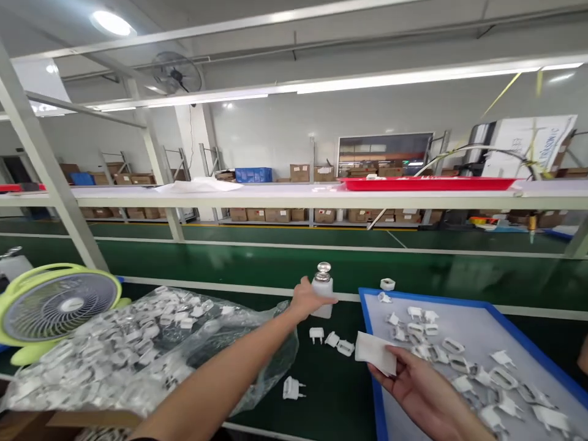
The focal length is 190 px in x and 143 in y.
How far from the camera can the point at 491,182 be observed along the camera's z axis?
1.596 feet

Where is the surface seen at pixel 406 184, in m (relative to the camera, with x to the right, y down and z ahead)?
(0.310, -0.132, 0.535)

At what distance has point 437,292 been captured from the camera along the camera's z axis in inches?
72.88

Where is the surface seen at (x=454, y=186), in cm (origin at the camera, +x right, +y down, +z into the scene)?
(42.1, -11.8, 50.9)

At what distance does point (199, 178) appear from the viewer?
65.3cm

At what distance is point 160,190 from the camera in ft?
2.080

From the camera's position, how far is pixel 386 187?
0.545 meters

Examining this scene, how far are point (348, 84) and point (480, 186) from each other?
3.408ft

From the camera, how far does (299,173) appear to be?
10.446ft

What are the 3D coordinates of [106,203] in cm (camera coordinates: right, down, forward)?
(-66.1, -8.1, 66.2)

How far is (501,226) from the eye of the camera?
4.894ft

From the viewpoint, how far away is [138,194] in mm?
641

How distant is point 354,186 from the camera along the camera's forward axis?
1.815ft
